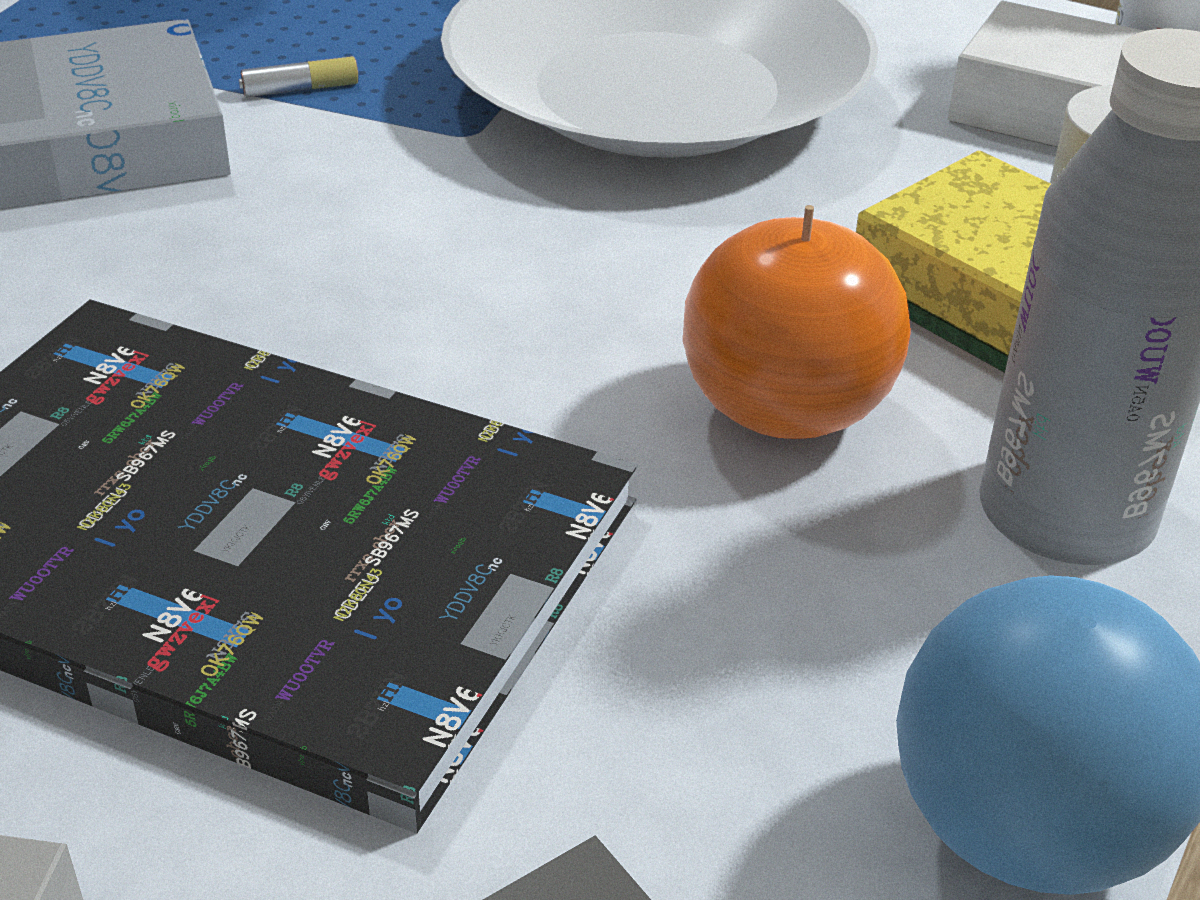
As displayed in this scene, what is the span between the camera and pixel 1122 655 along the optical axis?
325 millimetres

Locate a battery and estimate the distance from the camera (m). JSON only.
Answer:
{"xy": [298, 76], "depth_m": 0.633}

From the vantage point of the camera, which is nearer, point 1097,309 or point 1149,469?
point 1097,309

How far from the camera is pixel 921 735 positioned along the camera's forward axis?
33.9cm

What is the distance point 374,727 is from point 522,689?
0.141 feet

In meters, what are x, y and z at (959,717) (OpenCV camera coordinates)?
(0.072, 0.054, 0.331)

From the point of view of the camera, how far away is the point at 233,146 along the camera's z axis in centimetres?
60.6

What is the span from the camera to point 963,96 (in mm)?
623

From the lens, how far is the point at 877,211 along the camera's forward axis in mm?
524

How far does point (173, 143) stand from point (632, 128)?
0.546ft

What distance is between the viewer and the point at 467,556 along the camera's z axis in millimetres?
419

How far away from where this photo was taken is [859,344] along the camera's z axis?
1.455ft

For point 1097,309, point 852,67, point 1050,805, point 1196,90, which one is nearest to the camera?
point 1050,805

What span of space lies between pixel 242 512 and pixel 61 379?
8.3cm

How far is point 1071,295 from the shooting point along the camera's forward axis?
0.397 m

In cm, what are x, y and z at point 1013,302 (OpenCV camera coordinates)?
(12.4, -4.4, 49.1)

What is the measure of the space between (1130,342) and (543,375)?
18.0 centimetres

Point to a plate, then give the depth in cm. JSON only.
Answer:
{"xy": [662, 67], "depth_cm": 65.3}

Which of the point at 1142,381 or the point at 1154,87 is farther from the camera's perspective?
the point at 1142,381
